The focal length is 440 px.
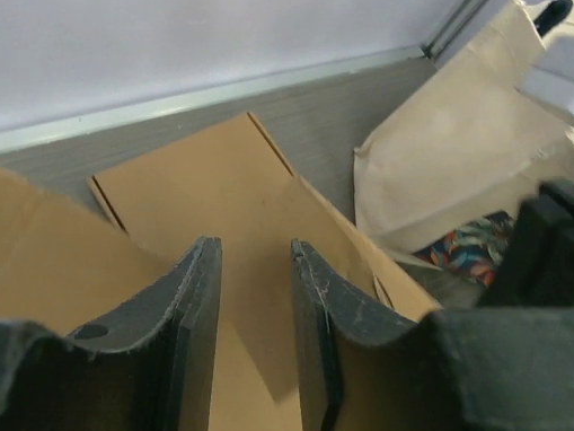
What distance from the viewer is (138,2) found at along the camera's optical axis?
0.407 meters

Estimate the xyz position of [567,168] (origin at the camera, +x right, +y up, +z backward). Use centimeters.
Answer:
(21.4, 3.6, -34.4)

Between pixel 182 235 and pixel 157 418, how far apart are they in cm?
38.5

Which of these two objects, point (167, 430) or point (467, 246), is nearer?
point (167, 430)

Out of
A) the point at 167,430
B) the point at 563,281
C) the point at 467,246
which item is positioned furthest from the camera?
the point at 467,246

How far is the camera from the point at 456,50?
715mm

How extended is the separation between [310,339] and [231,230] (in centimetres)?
37.1

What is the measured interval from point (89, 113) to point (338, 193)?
31.4 cm

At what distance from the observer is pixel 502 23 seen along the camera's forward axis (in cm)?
38.6

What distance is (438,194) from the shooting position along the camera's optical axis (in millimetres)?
443

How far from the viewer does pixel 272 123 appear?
0.571 metres

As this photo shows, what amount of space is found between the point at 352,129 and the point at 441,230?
201 millimetres

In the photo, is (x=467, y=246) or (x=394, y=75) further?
(x=394, y=75)

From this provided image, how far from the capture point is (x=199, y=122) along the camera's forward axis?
1.761 feet

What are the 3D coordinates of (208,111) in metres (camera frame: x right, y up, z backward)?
(-0.099, 0.131, -0.548)

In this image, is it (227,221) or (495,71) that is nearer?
(495,71)

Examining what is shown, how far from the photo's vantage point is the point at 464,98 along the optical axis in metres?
0.431

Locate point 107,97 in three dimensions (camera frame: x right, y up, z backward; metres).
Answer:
(-0.212, 0.139, -0.507)

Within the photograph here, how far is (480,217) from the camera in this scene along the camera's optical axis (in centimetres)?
44.3

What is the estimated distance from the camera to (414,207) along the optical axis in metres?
0.468

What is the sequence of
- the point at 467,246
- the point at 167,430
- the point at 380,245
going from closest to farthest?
the point at 167,430 → the point at 467,246 → the point at 380,245

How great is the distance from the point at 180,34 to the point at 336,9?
211 millimetres

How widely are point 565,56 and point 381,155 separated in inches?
14.79
